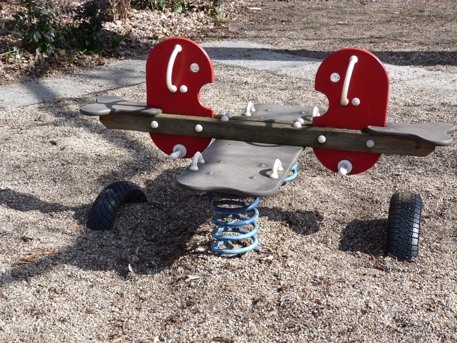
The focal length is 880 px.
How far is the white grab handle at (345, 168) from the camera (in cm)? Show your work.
Opposite edges: (344, 159), (344, 175)
Real span ≈ 7.4 cm
Span in pixels = 175 - 159 = 16 px
Depth = focal length * real span / span in pixels = 880 * 7.4 / 16 = 407.0 cm
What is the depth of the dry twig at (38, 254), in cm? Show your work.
Opposite edges: (21, 260), (60, 252)
Real span ≈ 17.4 cm
Span in pixels = sqrt((60 - 21)^2 + (260 - 252)^2) = 40 px
Depth = focal length * real span / span in pixels = 880 * 17.4 / 40 = 382.8 cm
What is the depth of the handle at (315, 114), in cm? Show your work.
Opposite edges: (316, 106), (311, 121)
Real span ≈ 7.9 cm
Span in pixels = sqrt((316 - 311)^2 + (121 - 106)^2) = 16 px
Depth = focal length * real span / span in pixels = 880 * 7.9 / 16 = 434.5 cm
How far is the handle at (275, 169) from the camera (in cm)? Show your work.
Opposite edges: (278, 159), (272, 178)
Real span ≈ 8.6 cm
Span in pixels = sqrt((278 - 272)^2 + (178 - 159)^2) = 20 px
Depth = focal length * real span / span in pixels = 880 * 8.6 / 20 = 378.4 cm
